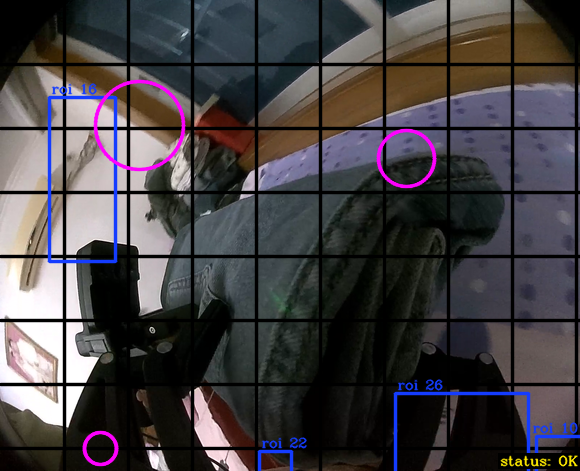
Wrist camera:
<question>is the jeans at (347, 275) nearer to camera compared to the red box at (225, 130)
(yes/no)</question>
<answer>Yes.</answer>
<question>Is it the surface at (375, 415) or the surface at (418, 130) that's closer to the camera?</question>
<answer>Of the two, the surface at (375, 415) and the surface at (418, 130), the one nearest the camera is the surface at (375, 415).</answer>
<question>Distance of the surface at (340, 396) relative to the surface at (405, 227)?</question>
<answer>Measured in 3D, the distance from the surface at (405, 227) to the surface at (340, 396) is 0.065 m.</answer>
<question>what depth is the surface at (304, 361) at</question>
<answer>The surface at (304, 361) lies at roughly 0.062 m from the camera.</answer>
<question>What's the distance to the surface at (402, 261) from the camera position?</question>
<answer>The surface at (402, 261) appears at a camera distance of 0.073 m.</answer>
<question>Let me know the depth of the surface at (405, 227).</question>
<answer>Seen from the camera, the surface at (405, 227) lies at a depth of 0.074 m.</answer>
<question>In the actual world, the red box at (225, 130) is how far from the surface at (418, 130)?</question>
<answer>In the real scene, the red box at (225, 130) and the surface at (418, 130) are separated by 0.655 m, point to point.</answer>
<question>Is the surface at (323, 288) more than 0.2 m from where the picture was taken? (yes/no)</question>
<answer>No.</answer>
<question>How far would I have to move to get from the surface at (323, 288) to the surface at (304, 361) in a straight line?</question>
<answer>The surface at (323, 288) and the surface at (304, 361) are 0.024 m apart.</answer>
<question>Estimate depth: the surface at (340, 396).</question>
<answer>The estimated depth of the surface at (340, 396) from the camera is 0.062 m.</answer>
